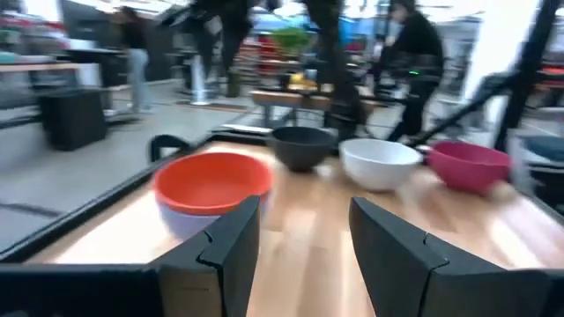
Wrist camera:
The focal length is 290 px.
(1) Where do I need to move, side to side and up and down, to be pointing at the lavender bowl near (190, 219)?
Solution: 10.3 cm left, 9.6 cm down
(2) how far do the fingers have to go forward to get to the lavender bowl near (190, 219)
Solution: ~14.9 cm
